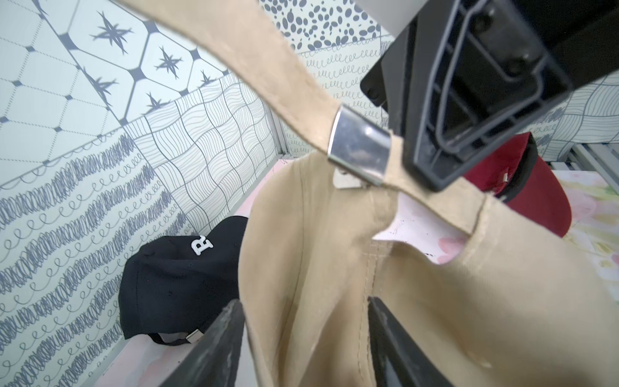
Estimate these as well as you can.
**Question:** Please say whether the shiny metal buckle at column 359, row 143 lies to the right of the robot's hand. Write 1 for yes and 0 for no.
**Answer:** 1

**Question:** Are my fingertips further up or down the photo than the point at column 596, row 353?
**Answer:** up

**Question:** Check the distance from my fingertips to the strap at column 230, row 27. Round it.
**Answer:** 10 centimetres

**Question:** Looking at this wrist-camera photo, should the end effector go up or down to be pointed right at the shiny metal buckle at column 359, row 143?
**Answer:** up

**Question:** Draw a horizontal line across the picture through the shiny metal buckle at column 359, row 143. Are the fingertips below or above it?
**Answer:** below

